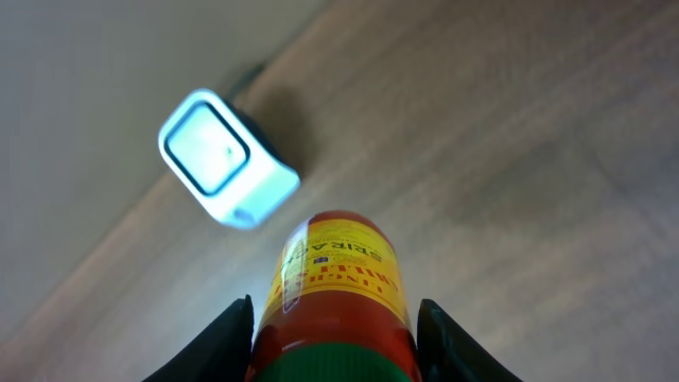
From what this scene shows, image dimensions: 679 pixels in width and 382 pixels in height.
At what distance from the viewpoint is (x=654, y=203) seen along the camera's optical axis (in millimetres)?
252

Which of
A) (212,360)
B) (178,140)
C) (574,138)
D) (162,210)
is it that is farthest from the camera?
(162,210)

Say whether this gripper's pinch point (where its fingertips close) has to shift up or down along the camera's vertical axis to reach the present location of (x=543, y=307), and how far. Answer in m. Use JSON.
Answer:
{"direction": "down", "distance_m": 0.058}

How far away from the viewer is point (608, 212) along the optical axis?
262mm

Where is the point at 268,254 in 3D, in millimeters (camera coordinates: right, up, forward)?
(-75, -71, 384)

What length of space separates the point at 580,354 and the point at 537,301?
4.5 centimetres

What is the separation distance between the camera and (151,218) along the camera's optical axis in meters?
0.47

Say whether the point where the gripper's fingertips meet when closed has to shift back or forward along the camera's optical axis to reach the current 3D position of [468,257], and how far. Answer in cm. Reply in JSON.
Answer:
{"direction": "forward", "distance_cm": 20.4}

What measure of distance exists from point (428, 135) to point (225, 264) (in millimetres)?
272

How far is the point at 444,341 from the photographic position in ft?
0.23

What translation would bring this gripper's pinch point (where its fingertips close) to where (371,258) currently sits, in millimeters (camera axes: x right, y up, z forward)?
(11, 15, 7)

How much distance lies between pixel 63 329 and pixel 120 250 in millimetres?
164

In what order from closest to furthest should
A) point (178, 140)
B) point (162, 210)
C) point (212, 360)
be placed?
point (212, 360), point (178, 140), point (162, 210)

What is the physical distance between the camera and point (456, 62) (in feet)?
1.08

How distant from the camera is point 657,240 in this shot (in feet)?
0.81

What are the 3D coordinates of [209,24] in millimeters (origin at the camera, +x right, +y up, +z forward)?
(-131, 171, 354)

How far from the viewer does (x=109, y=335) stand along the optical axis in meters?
0.47

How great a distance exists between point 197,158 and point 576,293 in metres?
0.35

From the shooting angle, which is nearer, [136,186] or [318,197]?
[318,197]

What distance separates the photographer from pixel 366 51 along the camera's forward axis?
0.37 metres

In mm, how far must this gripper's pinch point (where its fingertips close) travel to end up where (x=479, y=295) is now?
237

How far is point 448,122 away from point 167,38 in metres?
0.29

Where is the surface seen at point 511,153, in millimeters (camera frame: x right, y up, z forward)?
(153, 32, 298)

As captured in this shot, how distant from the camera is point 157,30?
0.33 m

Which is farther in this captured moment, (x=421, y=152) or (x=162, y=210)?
(x=162, y=210)

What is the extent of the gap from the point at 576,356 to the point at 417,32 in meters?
0.32
